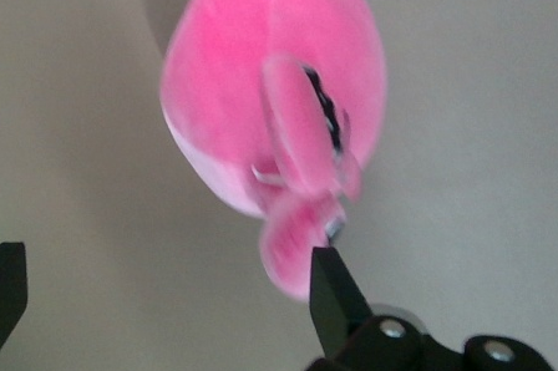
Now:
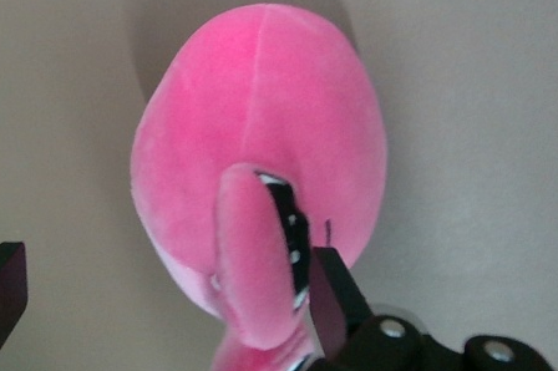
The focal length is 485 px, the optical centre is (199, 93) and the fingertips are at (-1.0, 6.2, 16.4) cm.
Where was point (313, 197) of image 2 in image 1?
[333, 87]
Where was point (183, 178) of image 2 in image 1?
[218, 86]
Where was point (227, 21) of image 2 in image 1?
out of view
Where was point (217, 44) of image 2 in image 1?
out of view
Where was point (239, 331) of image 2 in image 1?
[294, 182]
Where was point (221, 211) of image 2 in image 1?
[269, 87]
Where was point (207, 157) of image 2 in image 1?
[238, 64]
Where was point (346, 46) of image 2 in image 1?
out of view
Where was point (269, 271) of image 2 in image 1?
[316, 128]
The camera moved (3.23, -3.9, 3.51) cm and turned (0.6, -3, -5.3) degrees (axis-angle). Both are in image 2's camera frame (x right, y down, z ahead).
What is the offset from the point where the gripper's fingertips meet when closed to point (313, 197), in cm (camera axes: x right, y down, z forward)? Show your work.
Match in image 1: (333, 87)
Lens distortion: small
Without the rotation = (333, 87) rotated by (-0.6, 3, 5.3) degrees = (360, 106)
Shift in y = 106 - 197 = -91 px
Pixels from centre = 106 - 93 = 13 px
Depth = (focal length · move down - pixels from centre · move ahead) / shift = (485 · (-3.9) - 13 · 3.51) / (-91) = (-1891.5 - 45.63) / (-91) = -1937.13 / (-91) = 21.3 cm
Right of the camera = (x - centre x) · depth / focal length = (313 - 199) · 21.3 / 485 = 5.0 cm
Down from the camera = (y - centre y) · depth / focal length = (197 - 93) · 21.3 / 485 = 4.6 cm
Offset = (right, down, depth) - fingertips = (5.0, 4.6, 21.3) - (-1.0, 6.2, 16.4) = (6.0, -1.6, 4.9) cm
Between the fingers? no
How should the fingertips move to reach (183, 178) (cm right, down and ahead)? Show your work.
Match in image 1: (218, 86)
Lens distortion: small
Without the rotation = (218, 86) rotated by (-0.6, 3, 5.3) degrees = (244, 94)
Shift in y = 94 - 178 = -84 px
Pixels from centre = 94 - 93 = 1 px
Depth = (focal length · move down - pixels from centre · move ahead) / shift = (485 · (-3.9) - 1 · 3.51) / (-84) = (-1891.5 - 3.51) / (-84) = -1895.01 / (-84) = 22.6 cm
Right of the camera = (x - centre x) · depth / focal length = (183 - 199) · 22.6 / 485 = -0.7 cm
Down from the camera = (y - centre y) · depth / focal length = (178 - 93) · 22.6 / 485 = 4.0 cm
Offset = (right, down, depth) - fingertips = (-0.7, 4.0, 22.6) - (-1.0, 6.2, 16.4) = (0.3, -2.2, 6.2) cm
Between the fingers? no
